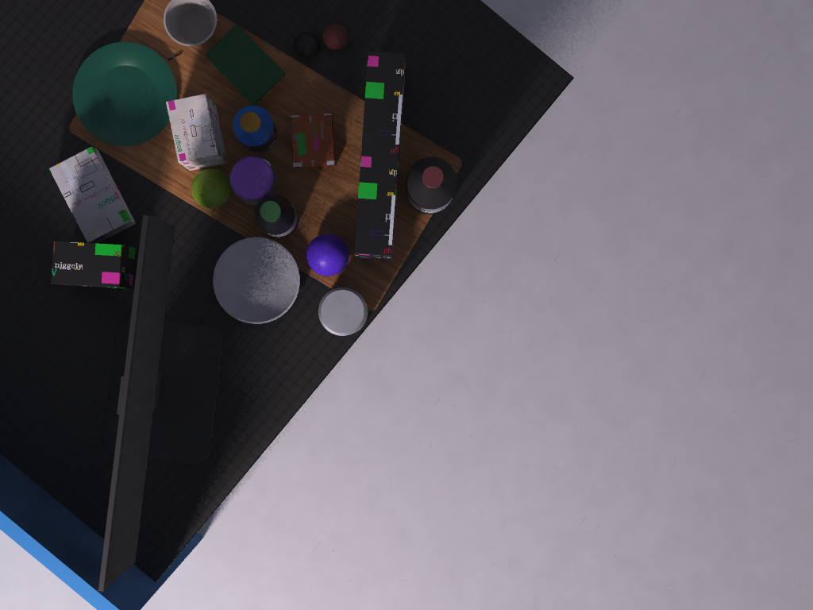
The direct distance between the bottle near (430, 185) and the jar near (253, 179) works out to 1.1 feet.
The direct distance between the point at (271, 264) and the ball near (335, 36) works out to 1.2 feet.
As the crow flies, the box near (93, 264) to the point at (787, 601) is 5.3 feet.
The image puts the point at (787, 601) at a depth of 12.4 feet.
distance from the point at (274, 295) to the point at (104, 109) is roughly 1.3 feet
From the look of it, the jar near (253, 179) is 9.8 feet from the camera.
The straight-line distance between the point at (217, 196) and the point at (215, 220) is 0.2 feet.
